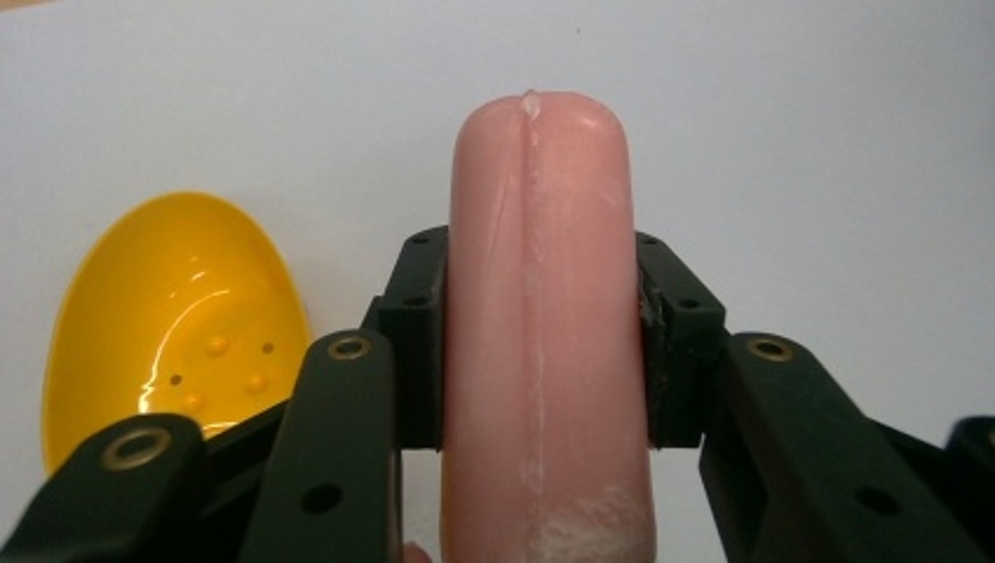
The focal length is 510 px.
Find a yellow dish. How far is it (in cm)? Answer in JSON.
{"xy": [181, 338], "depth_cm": 18.2}
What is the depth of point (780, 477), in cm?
5.7
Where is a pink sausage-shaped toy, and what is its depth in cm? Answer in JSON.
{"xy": [547, 498], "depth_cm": 7.1}
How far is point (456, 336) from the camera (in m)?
0.084
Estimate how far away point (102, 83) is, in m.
0.259
